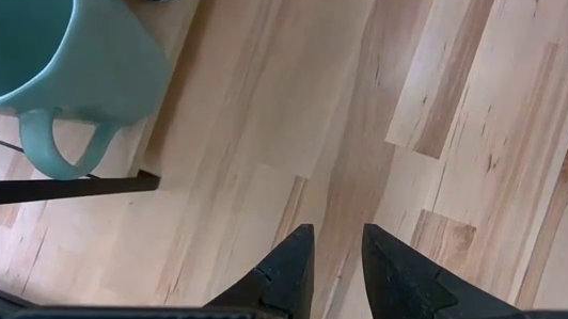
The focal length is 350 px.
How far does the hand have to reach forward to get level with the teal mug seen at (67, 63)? around 5.5 centimetres
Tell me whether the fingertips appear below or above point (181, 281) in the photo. above
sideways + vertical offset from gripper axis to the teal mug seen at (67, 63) left 11.3 centimetres; up 5.2 centimetres
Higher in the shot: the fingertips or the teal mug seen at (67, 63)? the teal mug seen at (67, 63)
